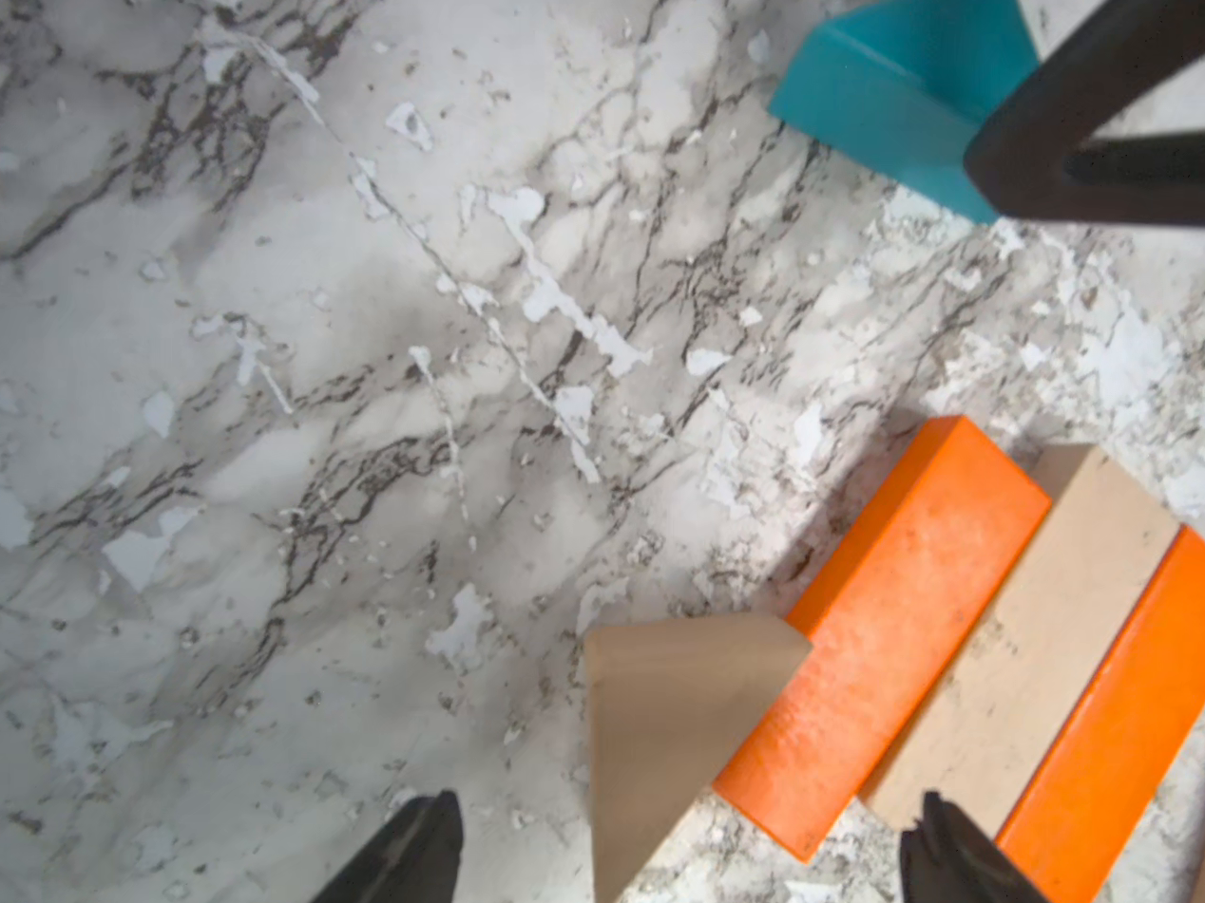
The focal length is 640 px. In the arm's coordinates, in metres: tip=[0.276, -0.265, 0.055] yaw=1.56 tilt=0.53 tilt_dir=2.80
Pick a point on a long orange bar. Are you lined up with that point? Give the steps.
Long orange bar: pixel (897, 596)
Where the gripper would land: (658, 781)
Error right in the image ~ 0.053 m
Error up in the image ~ 0.026 m
Image right, in the arm's axes = (cos(yaw), sin(yaw)) = (cos(1.56), sin(1.56)) = (0.011, 1.000)
Image up, in the arm's axes = (-sin(yaw), cos(yaw)) = (-1.000, 0.011)
Move = error right * image right + error up * image up = 0.053 * (0.011, 1.000) + 0.026 * (-1.000, 0.011) = (-0.025, 0.053) m
Goal = tip + move = (0.276, -0.265) + (-0.025, 0.053) = (0.251, -0.212) m
Distance to move = sqrt((-0.025)**2 + 0.053**2) = 0.059 m
Lined up (within 0.02 m)? 0.059 >= 0.02, so no
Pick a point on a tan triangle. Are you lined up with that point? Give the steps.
Tan triangle: pixel (681, 710)
Where the gripper would land: (658, 781)
Error right in the image ~ 0.004 m
Error up in the image ~ 0.011 m
Image right, in the arm's axes = (cos(yaw), sin(yaw)) = (cos(1.56), sin(1.56)) = (0.011, 1.000)
Image up, in the arm's axes = (-sin(yaw), cos(yaw)) = (-1.000, 0.011)
Move = error right * image right + error up * image up = 0.004 * (0.011, 1.000) + 0.011 * (-1.000, 0.011) = (-0.011, 0.004) m
Goal = tip + move = (0.276, -0.265) + (-0.011, 0.004) = (0.265, -0.261) m
Distance to move = sqrt((-0.011)**2 + 0.004**2) = 0.012 m
Lined up (within 0.02 m)? 0.012 < 0.02, so yes
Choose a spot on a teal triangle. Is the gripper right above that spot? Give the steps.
Teal triangle: pixel (904, 69)
Where the gripper would land: (658, 781)
Error right in the image ~ 0.043 m
Error up in the image ~ 0.115 m
Image right, in the arm's axes = (cos(yaw), sin(yaw)) = (cos(1.56), sin(1.56)) = (0.011, 1.000)
Image up, in the arm's axes = (-sin(yaw), cos(yaw)) = (-1.000, 0.011)
Move = error right * image right + error up * image up = 0.043 * (0.011, 1.000) + 0.115 * (-1.000, 0.011) = (-0.115, 0.044) m
Goal = tip + move = (0.276, -0.265) + (-0.115, 0.044) = (0.161, -0.221) m
Distance to move = sqrt((-0.115)**2 + 0.044**2) = 0.123 m
Lined up (within 0.02 m)? 0.123 >= 0.02, so no
